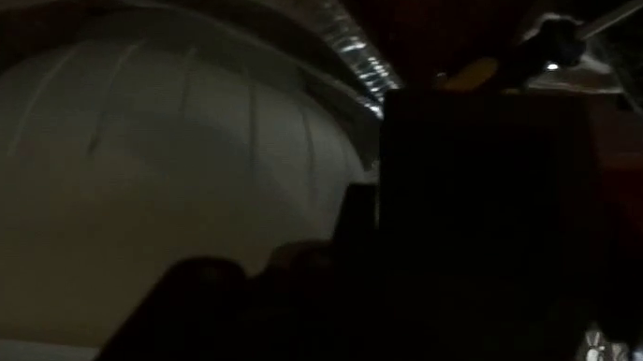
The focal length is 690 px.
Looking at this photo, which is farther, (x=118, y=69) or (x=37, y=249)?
(x=118, y=69)

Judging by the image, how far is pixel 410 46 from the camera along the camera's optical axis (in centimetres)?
33.8

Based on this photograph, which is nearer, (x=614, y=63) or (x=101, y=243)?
(x=101, y=243)

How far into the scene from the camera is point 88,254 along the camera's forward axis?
8.79 inches

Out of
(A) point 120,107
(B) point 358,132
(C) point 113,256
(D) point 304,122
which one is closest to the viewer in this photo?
(C) point 113,256

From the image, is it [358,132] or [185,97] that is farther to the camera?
[358,132]

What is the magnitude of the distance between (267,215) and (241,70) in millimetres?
70

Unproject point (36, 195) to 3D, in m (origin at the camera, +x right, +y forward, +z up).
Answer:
(-0.098, 0.238, -0.005)

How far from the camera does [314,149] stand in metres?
0.279

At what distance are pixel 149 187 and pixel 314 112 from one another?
8.5cm

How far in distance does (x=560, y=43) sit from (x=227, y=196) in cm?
17.0

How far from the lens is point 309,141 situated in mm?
278

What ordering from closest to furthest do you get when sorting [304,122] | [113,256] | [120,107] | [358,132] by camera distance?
[113,256], [120,107], [304,122], [358,132]

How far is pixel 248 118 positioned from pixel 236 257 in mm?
61

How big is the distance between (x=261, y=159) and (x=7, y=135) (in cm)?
9.5

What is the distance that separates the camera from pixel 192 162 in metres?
0.244

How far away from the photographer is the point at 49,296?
21.8 cm

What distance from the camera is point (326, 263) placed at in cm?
12.4

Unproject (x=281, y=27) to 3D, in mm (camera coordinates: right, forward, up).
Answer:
(-15, 257, 58)

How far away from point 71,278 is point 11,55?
142 millimetres

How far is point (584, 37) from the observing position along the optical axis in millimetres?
305

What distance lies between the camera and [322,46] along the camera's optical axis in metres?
0.260

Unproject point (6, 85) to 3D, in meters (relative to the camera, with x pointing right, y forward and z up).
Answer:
(-0.129, 0.284, 0.039)
